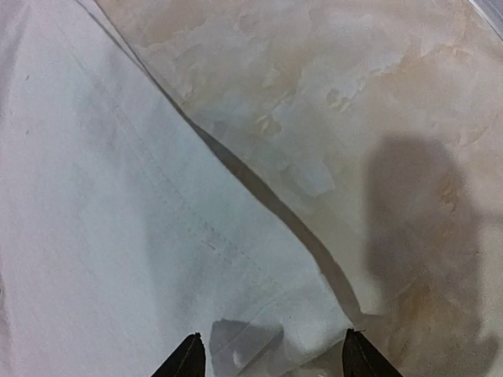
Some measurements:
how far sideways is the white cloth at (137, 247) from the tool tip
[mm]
left: 60 mm
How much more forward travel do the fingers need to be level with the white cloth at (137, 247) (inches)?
approximately 1.4 in
